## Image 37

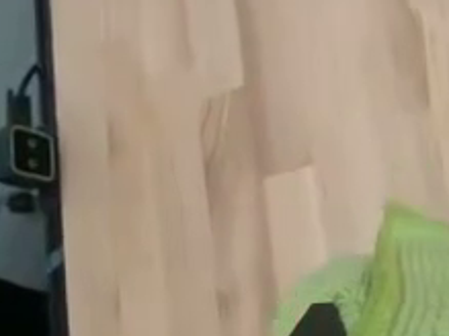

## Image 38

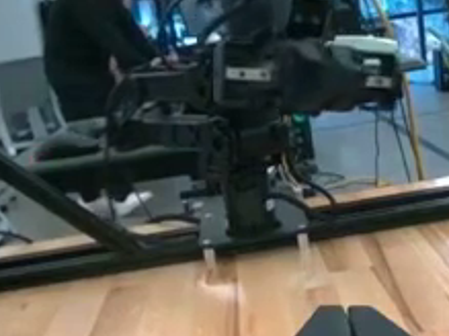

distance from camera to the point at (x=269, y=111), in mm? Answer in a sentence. The point at (x=269, y=111) sits about 732 millimeters away.
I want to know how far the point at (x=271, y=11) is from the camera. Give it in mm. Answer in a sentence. The depth is 642 millimeters.
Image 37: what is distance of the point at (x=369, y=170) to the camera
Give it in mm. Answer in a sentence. Its depth is about 467 millimeters.
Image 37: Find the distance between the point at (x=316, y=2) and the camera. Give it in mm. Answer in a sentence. That's 521 millimeters.
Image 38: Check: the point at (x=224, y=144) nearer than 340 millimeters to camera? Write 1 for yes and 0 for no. 0
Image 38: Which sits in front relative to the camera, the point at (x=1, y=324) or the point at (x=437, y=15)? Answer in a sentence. The point at (x=1, y=324) is nearer.
